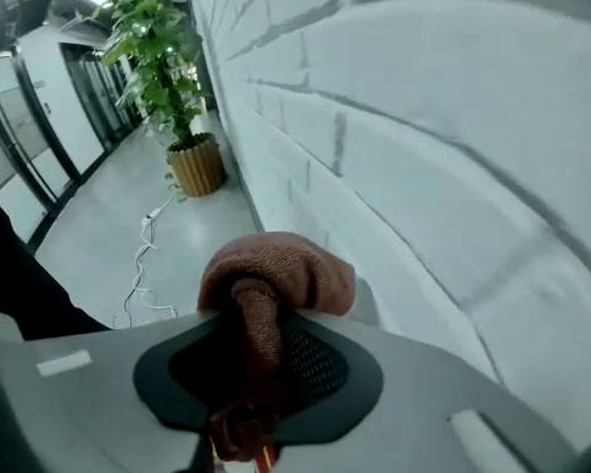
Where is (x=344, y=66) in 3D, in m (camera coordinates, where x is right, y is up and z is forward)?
(0.037, 0.111, 0.094)

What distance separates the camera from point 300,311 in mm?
103

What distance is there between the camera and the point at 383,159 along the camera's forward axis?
10.4 centimetres

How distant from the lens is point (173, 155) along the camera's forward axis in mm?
958

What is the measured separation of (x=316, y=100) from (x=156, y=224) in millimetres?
1314

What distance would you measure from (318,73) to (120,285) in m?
1.249

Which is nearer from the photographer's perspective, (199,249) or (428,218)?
(428,218)

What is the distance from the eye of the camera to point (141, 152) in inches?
77.07

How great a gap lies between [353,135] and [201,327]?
149 millimetres

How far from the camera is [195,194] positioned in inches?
46.74

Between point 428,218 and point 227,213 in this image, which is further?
point 227,213

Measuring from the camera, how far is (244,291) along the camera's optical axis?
9.7 cm

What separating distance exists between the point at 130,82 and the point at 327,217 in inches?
46.77

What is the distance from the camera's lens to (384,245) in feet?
0.425

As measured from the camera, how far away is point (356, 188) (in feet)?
0.458

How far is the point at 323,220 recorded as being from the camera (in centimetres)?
22.0

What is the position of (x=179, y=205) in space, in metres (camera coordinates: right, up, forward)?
(-0.834, 0.220, 1.153)

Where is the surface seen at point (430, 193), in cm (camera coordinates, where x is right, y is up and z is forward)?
(6.8, 2.0, 8.2)

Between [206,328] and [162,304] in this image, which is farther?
[162,304]

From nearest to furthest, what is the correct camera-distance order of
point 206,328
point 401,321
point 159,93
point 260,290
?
point 206,328 < point 260,290 < point 401,321 < point 159,93

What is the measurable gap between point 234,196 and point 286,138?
101.8 centimetres

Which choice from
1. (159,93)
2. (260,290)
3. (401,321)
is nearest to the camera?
(260,290)

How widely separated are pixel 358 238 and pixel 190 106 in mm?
1282
